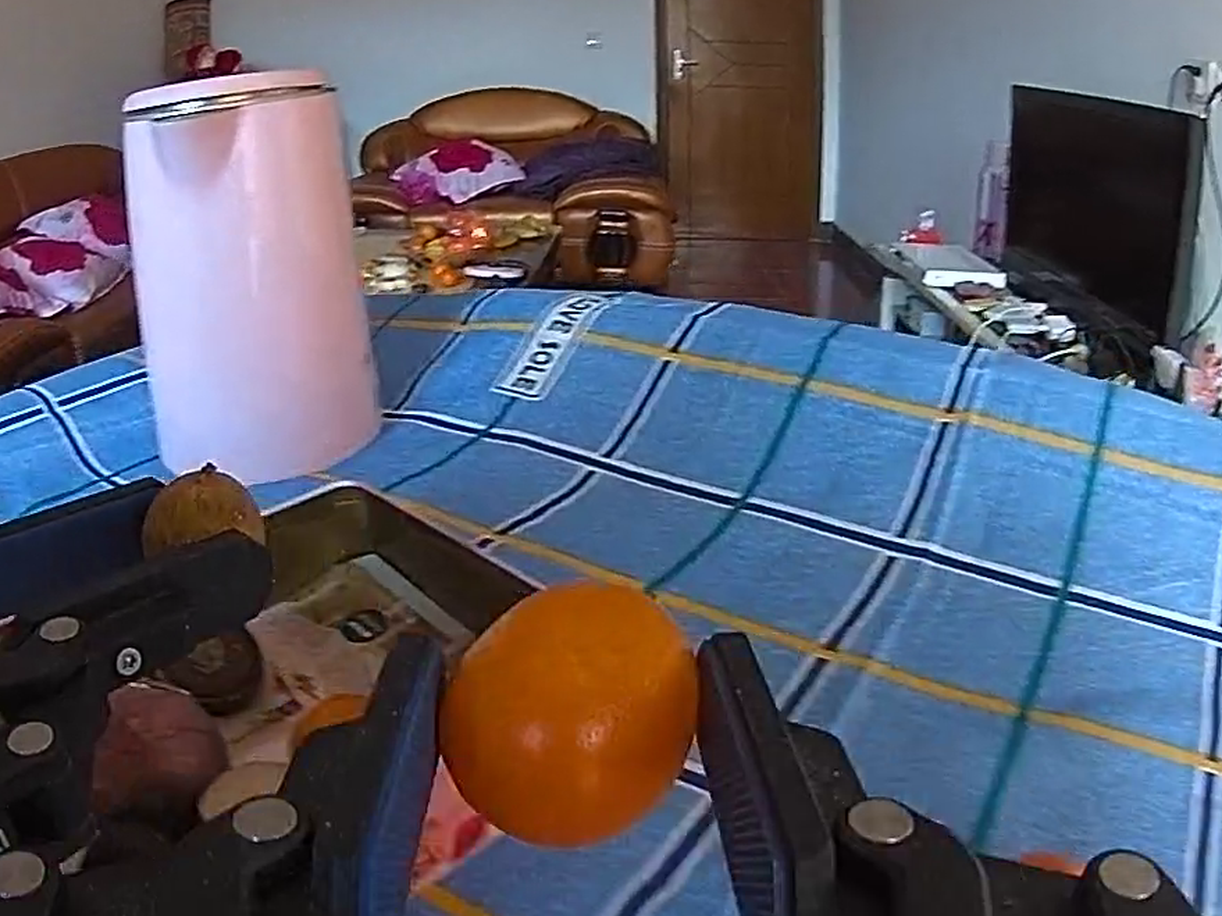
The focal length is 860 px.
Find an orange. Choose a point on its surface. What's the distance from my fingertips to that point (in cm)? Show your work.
Where the fingertips would meet: pixel (571, 671), depth ~ 12.9 cm
Orange: pixel (565, 724), depth ~ 10.4 cm
Forward = object depth - fingertip depth = 10.4 - 12.9 = -2.5 cm
Right of the fingertips ~ -0.1 cm
Down from the fingertips ~ 0.0 cm
Straight-line distance = sqrt(forward**2 + right**2 + down**2) = sqrt((-2.5)**2 + (-0.1)**2 + 0.0**2) = 2.5 cm
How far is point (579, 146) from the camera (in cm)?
354.9
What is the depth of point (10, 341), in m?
1.797
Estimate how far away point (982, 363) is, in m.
0.398
